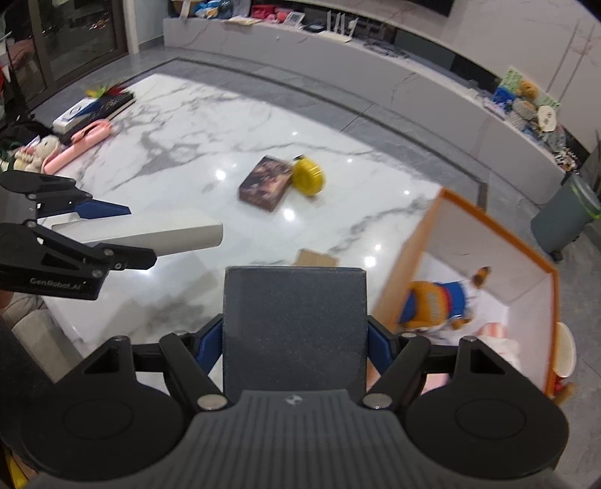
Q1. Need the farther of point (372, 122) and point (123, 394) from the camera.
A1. Looks like point (372, 122).

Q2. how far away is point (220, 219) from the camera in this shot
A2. About 387 millimetres.

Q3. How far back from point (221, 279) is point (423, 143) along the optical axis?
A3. by 978 millimetres

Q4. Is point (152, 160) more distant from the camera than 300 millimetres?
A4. yes

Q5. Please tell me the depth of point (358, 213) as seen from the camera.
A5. Somewhere near 423 millimetres.

